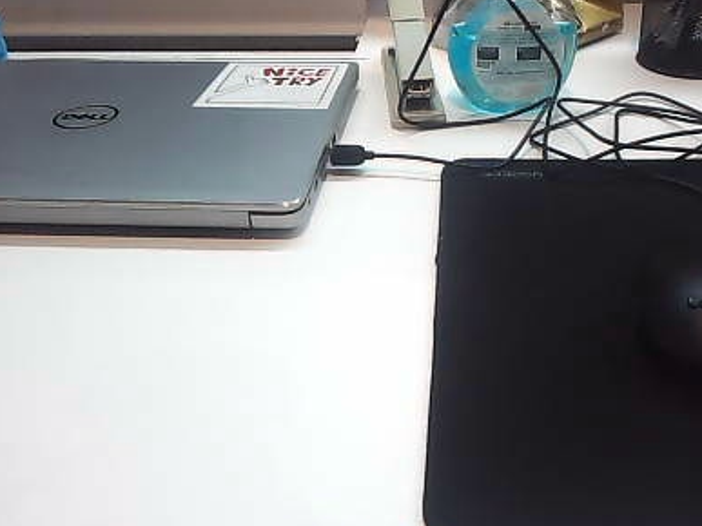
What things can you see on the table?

A closed laptop, a bottle of blue liquid, black cables, a black mat, a dark mouse-like object and a black mesh container

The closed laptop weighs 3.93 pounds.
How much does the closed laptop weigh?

3.93 pounds

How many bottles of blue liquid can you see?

One

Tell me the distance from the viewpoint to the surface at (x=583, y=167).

Depth: 47.9 cm.

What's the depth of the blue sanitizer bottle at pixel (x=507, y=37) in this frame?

Close to 53.2 cm.

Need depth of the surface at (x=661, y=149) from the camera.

I'd estimate 48.6 cm.

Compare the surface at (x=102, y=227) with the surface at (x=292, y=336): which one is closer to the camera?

The surface at (x=292, y=336) sits closer.

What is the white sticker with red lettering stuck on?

The lid of the closed laptop

